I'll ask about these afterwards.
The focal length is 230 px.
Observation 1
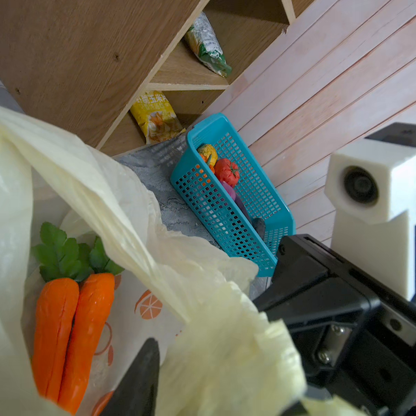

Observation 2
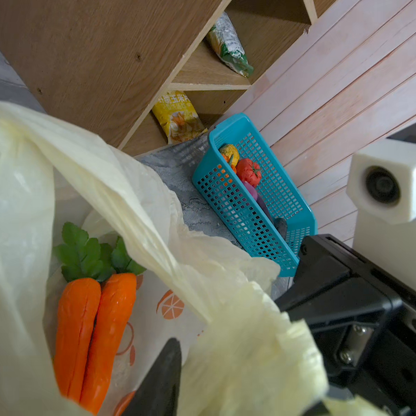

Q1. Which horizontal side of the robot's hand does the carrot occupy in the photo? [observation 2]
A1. left

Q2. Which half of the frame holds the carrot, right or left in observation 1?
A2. left

